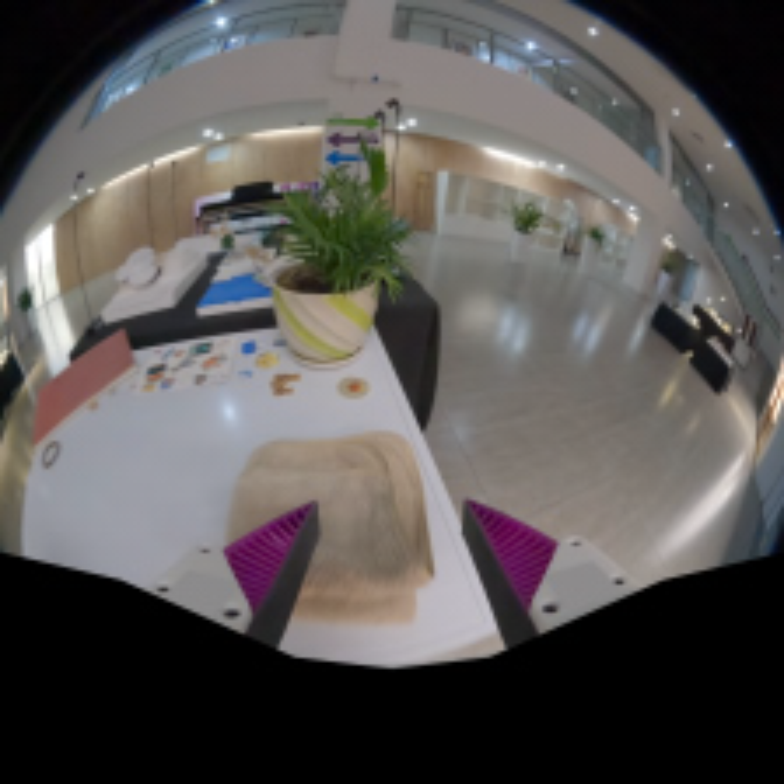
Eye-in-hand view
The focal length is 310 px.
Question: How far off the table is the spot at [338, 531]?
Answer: Its height is 20 millimeters.

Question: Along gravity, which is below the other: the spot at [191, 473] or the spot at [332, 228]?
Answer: The spot at [191, 473] is lower.

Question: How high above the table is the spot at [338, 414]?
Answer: It's 0 millimeters up.

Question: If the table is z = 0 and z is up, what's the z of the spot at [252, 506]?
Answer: It's 20 millimeters up.

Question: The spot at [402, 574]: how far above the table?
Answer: Its height is 22 millimeters.

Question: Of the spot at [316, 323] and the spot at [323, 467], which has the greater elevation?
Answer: It's the spot at [316, 323].

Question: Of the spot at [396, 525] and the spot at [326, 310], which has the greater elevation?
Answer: It's the spot at [326, 310].

